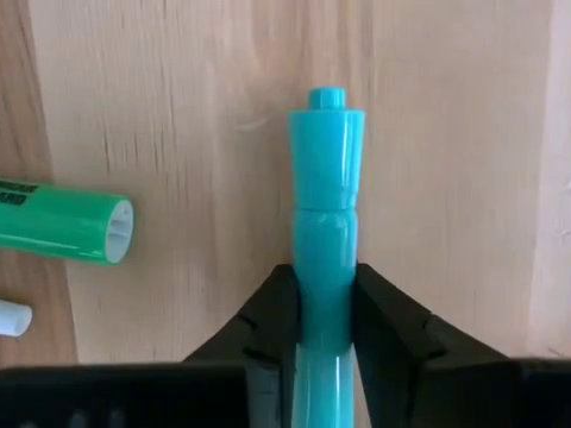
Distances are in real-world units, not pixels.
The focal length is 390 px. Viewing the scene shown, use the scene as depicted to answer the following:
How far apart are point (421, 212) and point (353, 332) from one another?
0.106 ft

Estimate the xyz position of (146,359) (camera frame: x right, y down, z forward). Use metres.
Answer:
(-0.034, 0.036, 0.097)

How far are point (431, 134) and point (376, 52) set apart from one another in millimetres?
21

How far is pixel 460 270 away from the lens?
0.293 ft

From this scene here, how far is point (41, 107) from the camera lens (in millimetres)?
84

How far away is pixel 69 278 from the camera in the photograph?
0.301 ft

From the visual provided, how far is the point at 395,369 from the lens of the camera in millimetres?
68

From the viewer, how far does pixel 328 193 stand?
3.27 inches

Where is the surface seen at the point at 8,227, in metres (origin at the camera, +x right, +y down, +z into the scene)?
(-0.056, 0.003, 0.079)

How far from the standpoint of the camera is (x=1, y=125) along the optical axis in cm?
8.5

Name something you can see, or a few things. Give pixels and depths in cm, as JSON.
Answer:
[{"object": "green marker", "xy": [14, 214], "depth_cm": 7.9}, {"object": "teal marker", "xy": [326, 203], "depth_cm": 8.4}]

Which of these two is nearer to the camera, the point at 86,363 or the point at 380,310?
the point at 380,310

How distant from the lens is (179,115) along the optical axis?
0.084m

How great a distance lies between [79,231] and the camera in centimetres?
7.9

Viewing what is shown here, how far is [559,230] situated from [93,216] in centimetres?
10.2
